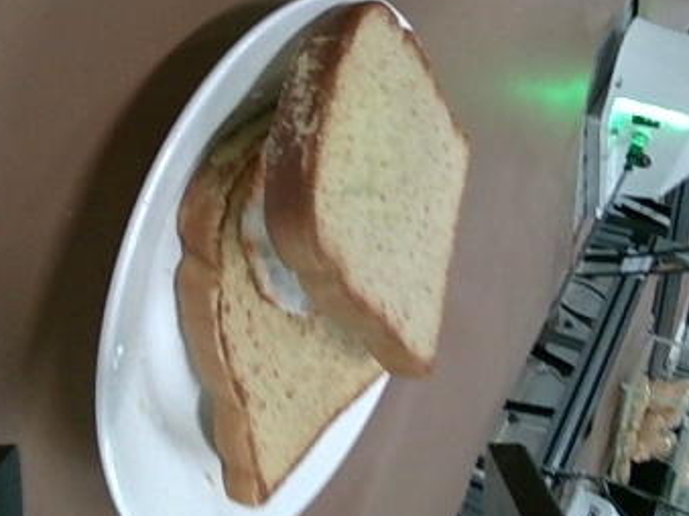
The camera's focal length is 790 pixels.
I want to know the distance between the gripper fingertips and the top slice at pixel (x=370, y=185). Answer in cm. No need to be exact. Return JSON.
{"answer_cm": 12}

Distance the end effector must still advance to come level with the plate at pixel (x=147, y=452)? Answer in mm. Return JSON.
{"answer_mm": 95}

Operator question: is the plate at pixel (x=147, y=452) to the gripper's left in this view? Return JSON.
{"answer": true}

